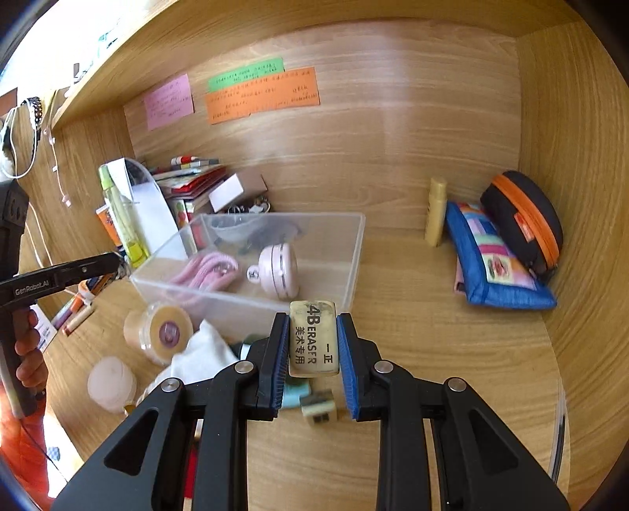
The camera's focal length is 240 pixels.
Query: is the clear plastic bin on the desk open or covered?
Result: open, no lid on
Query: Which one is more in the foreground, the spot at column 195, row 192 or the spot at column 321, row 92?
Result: The spot at column 321, row 92
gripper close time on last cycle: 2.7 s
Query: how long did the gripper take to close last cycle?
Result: It took 2.7 s to close.
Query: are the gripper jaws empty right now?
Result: No, they're holding a 4B eraser.
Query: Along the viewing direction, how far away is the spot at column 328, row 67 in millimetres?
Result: 268 mm
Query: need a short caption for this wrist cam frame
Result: Gripper holding an eraser over a cluttered wooden desk
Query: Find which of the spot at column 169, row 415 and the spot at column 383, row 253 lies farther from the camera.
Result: The spot at column 383, row 253
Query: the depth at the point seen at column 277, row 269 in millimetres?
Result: 250 mm
